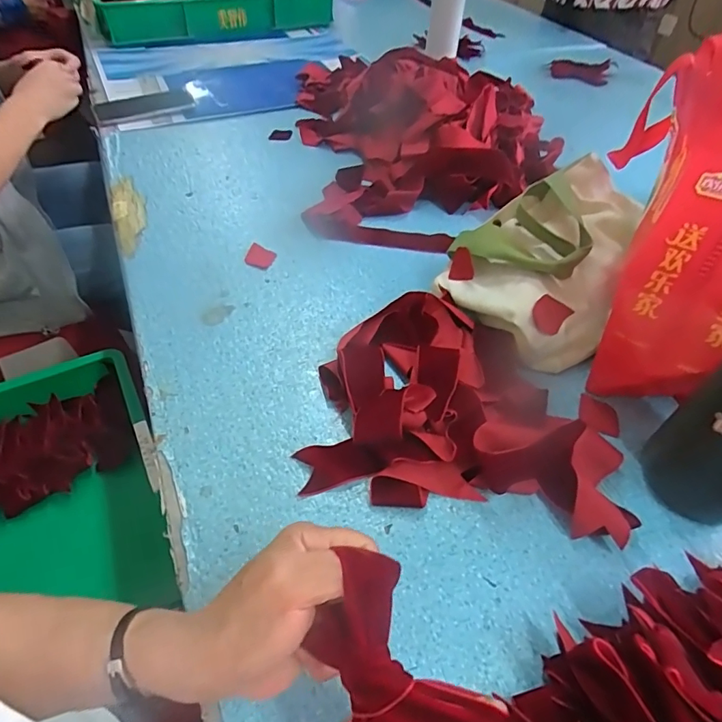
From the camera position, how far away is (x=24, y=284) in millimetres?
738

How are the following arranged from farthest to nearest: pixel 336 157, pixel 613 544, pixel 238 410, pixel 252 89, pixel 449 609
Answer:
pixel 252 89
pixel 336 157
pixel 238 410
pixel 613 544
pixel 449 609

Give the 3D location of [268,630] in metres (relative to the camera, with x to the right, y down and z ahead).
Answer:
(-0.042, 0.123, 0.216)

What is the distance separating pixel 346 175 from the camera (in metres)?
0.70

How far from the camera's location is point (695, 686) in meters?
0.24

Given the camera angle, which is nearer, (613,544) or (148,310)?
(613,544)

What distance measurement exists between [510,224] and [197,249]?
0.36 metres

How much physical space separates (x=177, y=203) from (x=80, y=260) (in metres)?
0.28

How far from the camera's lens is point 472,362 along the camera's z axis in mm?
451

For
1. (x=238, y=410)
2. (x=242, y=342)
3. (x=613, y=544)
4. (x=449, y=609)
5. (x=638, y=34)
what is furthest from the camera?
(x=638, y=34)

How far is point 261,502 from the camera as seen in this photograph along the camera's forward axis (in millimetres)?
362

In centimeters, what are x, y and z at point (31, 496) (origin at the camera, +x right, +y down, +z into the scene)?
(-40.4, 16.6, 58.5)

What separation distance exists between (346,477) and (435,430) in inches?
3.14

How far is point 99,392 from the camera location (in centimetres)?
66.0

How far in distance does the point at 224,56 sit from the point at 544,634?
1.17 metres

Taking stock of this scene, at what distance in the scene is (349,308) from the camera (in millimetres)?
515

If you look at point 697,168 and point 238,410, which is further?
point 238,410

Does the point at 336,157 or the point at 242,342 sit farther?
the point at 336,157

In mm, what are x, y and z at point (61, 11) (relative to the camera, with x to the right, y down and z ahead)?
(-1013, -1181, 1611)

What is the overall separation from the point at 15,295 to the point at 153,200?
0.30 metres

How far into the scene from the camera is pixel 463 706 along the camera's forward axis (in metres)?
0.22

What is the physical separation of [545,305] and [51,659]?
16.96 inches

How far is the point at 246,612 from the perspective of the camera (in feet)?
0.72
